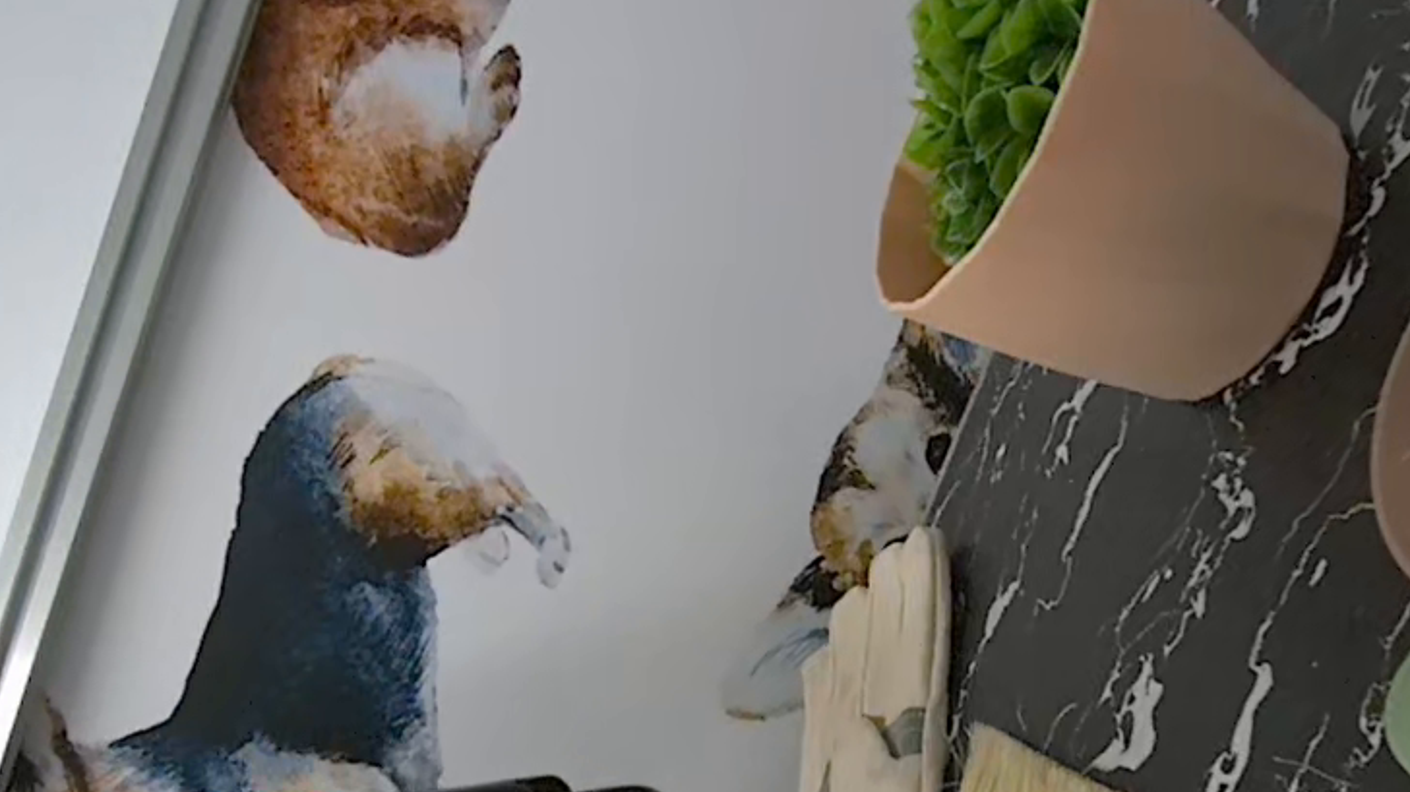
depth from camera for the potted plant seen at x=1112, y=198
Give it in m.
Close to 0.404 m.
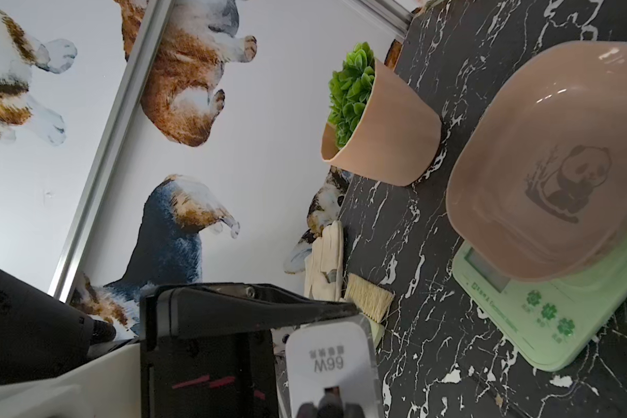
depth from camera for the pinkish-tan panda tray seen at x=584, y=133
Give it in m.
Close to 0.245 m.
